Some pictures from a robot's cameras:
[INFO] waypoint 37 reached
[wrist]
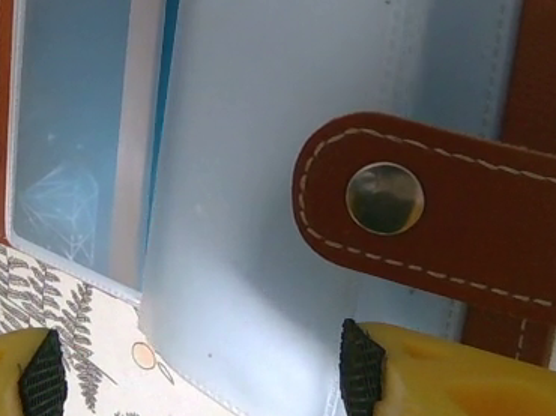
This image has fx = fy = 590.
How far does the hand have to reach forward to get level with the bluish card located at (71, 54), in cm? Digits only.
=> 7.4
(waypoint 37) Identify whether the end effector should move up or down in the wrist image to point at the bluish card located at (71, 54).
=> up
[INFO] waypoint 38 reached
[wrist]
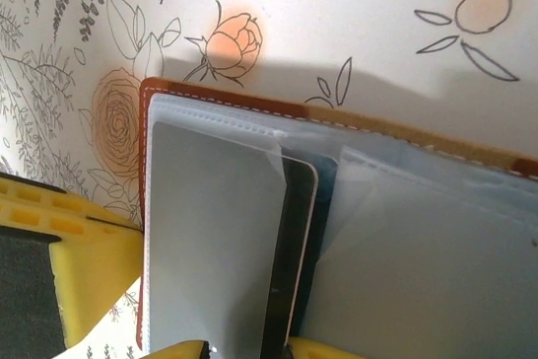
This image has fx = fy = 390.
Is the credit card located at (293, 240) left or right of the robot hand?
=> right
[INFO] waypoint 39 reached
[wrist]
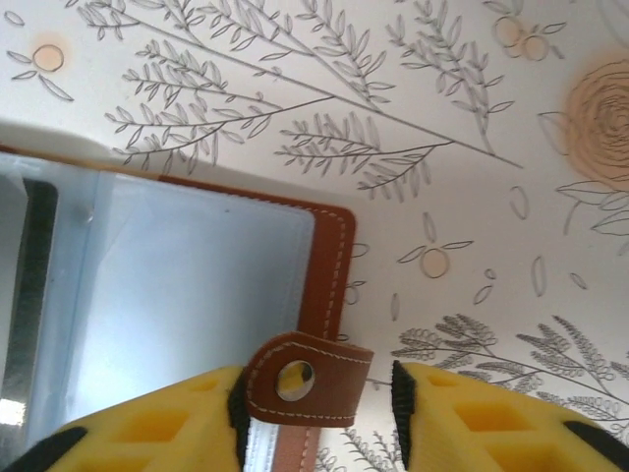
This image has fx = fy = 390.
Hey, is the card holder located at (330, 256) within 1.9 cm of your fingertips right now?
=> No.
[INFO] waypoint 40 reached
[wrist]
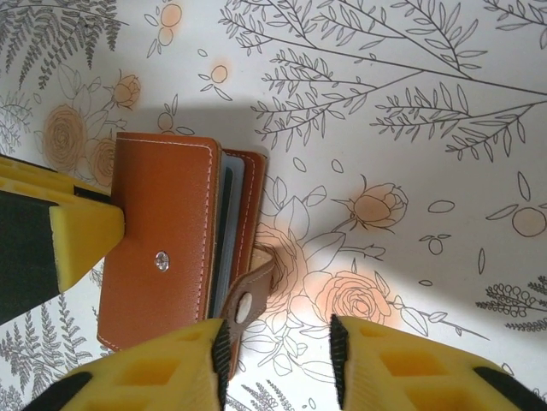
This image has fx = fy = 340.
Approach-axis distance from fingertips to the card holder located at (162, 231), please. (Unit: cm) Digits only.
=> 5.1
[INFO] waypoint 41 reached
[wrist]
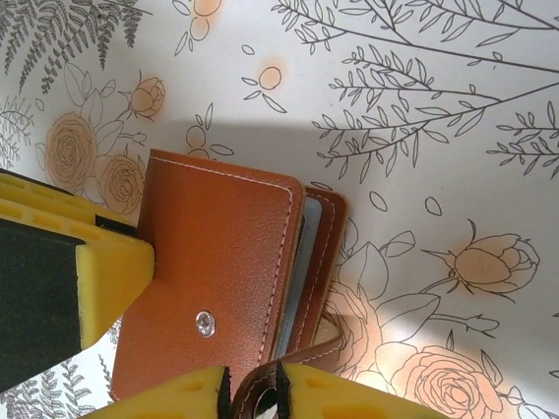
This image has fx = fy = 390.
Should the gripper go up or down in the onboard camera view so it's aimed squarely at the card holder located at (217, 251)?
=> up
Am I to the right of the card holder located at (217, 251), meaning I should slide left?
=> Yes.
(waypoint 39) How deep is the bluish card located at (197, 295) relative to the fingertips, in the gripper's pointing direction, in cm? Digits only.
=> 2.1
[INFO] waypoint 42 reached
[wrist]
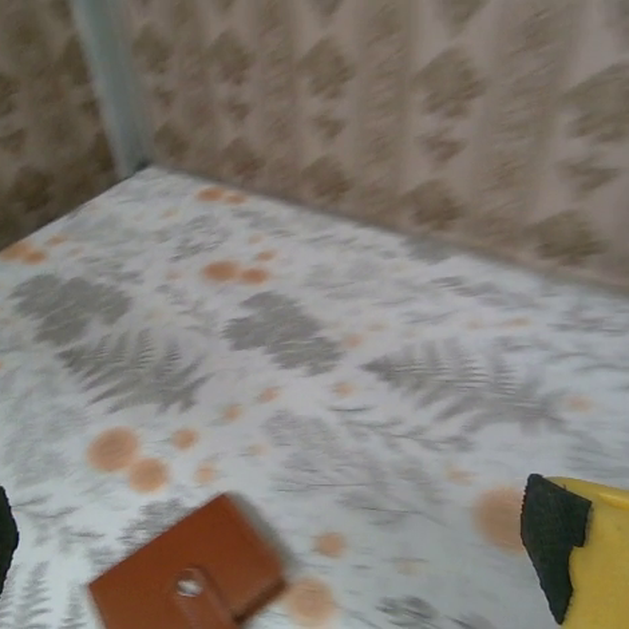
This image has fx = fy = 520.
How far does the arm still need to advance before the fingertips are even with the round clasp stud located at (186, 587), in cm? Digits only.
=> 13.9
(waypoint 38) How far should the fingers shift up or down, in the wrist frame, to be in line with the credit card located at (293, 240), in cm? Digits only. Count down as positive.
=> -2.8
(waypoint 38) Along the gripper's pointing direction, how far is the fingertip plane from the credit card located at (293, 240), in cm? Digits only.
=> 0.8
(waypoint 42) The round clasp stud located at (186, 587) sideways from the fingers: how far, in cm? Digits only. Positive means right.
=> -4.5
